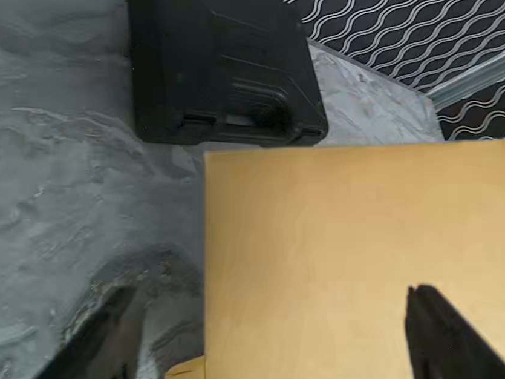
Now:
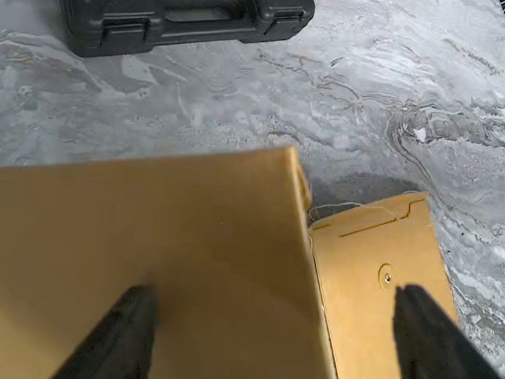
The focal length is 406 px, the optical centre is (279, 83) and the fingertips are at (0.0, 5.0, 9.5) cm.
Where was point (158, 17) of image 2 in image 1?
[221, 118]
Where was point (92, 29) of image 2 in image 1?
[174, 120]
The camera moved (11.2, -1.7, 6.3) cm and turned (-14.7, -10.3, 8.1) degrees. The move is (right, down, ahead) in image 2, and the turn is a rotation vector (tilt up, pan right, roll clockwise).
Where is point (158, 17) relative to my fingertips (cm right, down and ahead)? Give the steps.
Same point in image 1: (221, 118)
Lens distortion: small
Without the rotation = (221, 118) rotated by (14.7, 10.3, -8.1) degrees = (292, 16)
Shift in x = 292 − 158 = 134 px
Pixels from centre = 292 − 279 = 13 px
Depth = (focal length × move right − pixels from centre × move ahead) ÷ shift = (406 × 11.2 − 13 × 6.3) ÷ 134 = (4547.2 − 81.9) ÷ 134 = 4465.3 ÷ 134 = 33.3 cm
Right of the camera ≈ -10.0 cm
Down from the camera ≈ -5.0 cm
Offset = (right, down, depth) − fingertips = (-10.0, -5.0, 33.3) − (0.0, 5.0, 9.5) = (-10.0, -10.0, 23.8) cm
Between the fingers? no
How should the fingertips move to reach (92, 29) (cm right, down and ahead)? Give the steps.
Same point in image 1: (174, 120)
Lens distortion: small
Without the rotation = (174, 120) rotated by (14.7, 10.3, -8.1) degrees = (248, 25)
Shift in x = 248 − 92 = 156 px
Pixels from centre = 248 − 279 = -31 px
Depth = (focal length × move right − pixels from centre × move ahead) ÷ shift = (406 × 11.2 − (-31) × 6.3) ÷ 156 = (4547.2 − (-195.3)) ÷ 156 = 4742.5 ÷ 156 = 30.4 cm
Right of the camera ≈ -14.0 cm
Down from the camera ≈ -3.7 cm
Offset = (right, down, depth) − fingertips = (-14.0, -3.7, 30.4) − (0.0, 5.0, 9.5) = (-14.0, -8.7, 20.9) cm
Between the fingers? no
